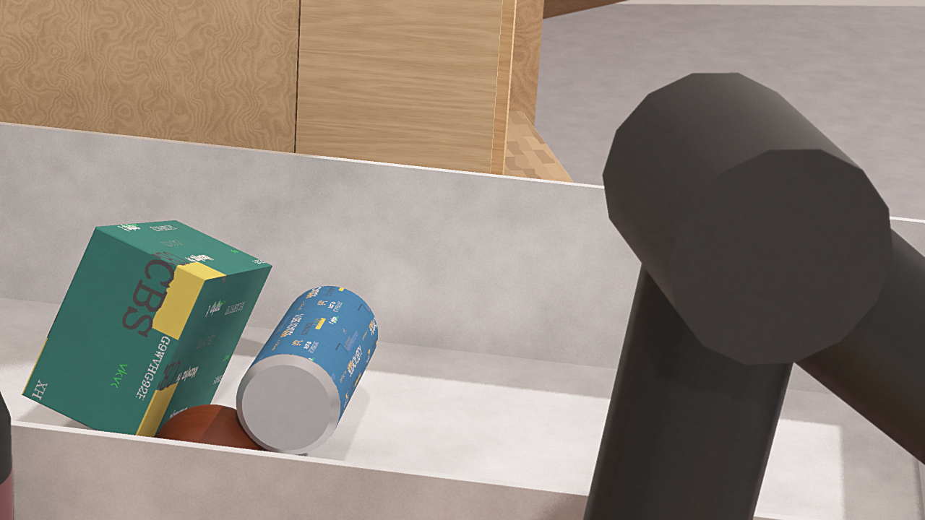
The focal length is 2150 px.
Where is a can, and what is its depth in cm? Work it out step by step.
Location: (307, 370)
Opposite edges: (267, 342), (351, 398)
Size in pixels = sqrt((351 - 267)**2 + (398 - 342)**2) = 101 px
Real size ~ 5.1 cm
Distance from the camera = focal length * real size / size in pixels = 2150 * 5.1 / 101 = 108.6 cm
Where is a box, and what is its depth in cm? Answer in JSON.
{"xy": [145, 326], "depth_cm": 107.1}
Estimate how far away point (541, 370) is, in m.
1.32
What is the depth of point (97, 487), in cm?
95.6
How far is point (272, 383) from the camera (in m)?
1.07
